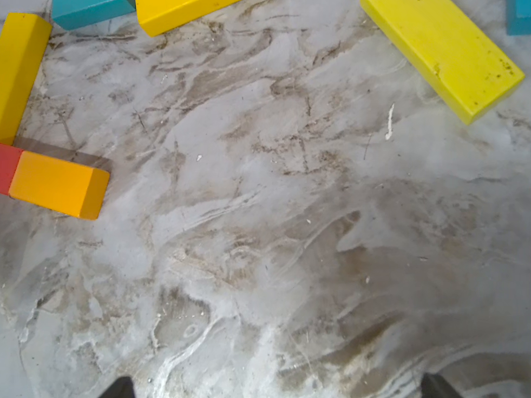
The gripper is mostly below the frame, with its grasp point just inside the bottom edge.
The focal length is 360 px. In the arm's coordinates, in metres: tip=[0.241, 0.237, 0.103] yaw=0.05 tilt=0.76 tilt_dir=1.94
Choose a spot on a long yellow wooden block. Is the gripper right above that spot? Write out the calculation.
Long yellow wooden block: pixel (14, 62)
Going straight down, the gripper lands at: (334, 347)
Offset right in the picture ~ -0.217 m
Offset up in the picture ~ 0.168 m
Picture right, in the arm's axes = (cos(yaw), sin(yaw)) = (cos(0.05), sin(0.05)) = (0.999, 0.050)
Picture up, in the arm's axes = (-sin(yaw), cos(yaw)) = (-0.050, 0.999)
Move = offset right * picture right + offset up * picture up = -0.217 * (0.999, 0.050) + 0.168 * (-0.050, 0.999) = (-0.225, 0.157) m
New position = tip + move = (0.241, 0.237) + (-0.225, 0.157) = (0.016, 0.394) m
Length of the move = sqrt((-0.225)**2 + 0.157**2) = 0.274 m
Lined up (within 0.02 m)? 0.274 >= 0.02, so no
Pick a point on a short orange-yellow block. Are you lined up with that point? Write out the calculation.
Short orange-yellow block: pixel (65, 186)
Going straight down, the gripper lands at: (334, 347)
Offset right in the picture ~ -0.158 m
Offset up in the picture ~ 0.080 m
Picture right, in the arm's axes = (cos(yaw), sin(yaw)) = (cos(0.05), sin(0.05)) = (0.999, 0.050)
Picture up, in the arm's axes = (-sin(yaw), cos(yaw)) = (-0.050, 0.999)
Move = offset right * picture right + offset up * picture up = -0.158 * (0.999, 0.050) + 0.080 * (-0.050, 0.999) = (-0.162, 0.072) m
New position = tip + move = (0.241, 0.237) + (-0.162, 0.072) = (0.079, 0.309) m
Length of the move = sqrt((-0.162)**2 + 0.072**2) = 0.177 m
Lined up (within 0.02 m)? 0.177 >= 0.02, so no
